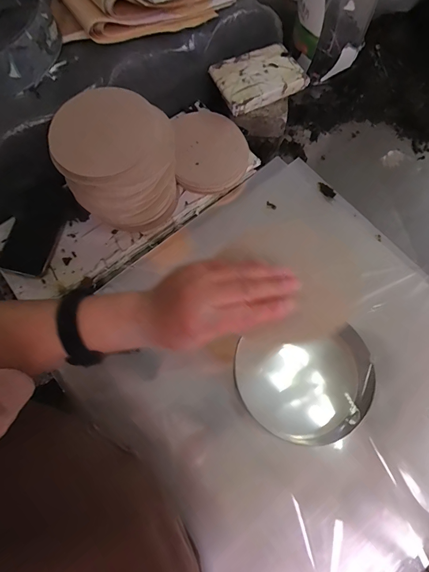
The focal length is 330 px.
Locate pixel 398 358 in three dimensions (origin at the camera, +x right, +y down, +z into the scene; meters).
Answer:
(0.266, 0.104, 0.476)

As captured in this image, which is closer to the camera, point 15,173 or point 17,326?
point 17,326

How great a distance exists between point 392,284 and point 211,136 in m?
0.387

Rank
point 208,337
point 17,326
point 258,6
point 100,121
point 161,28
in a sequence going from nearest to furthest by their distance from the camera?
point 208,337
point 17,326
point 100,121
point 161,28
point 258,6

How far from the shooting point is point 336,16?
54.3cm

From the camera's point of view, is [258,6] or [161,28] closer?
[161,28]

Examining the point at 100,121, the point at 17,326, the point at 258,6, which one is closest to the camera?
the point at 17,326

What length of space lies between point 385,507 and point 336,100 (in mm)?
678

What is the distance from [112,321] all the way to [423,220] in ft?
1.773

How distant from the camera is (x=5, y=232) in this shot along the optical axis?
53.9 cm

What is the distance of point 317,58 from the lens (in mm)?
602

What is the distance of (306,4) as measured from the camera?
0.556m

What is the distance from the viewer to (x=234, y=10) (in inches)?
22.05

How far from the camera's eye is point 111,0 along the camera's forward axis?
458mm

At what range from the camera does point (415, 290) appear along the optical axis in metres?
0.506

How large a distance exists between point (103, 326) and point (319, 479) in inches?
13.61

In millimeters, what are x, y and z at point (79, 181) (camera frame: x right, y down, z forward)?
(-174, -135, 426)

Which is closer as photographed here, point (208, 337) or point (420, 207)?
point (208, 337)

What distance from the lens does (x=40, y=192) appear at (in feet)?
1.838

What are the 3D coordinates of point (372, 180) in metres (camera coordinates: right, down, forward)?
(0.281, -0.188, 0.586)

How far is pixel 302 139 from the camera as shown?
0.618 meters

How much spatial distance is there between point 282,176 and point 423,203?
0.821ft

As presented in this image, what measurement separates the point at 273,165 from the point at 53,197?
0.387 metres
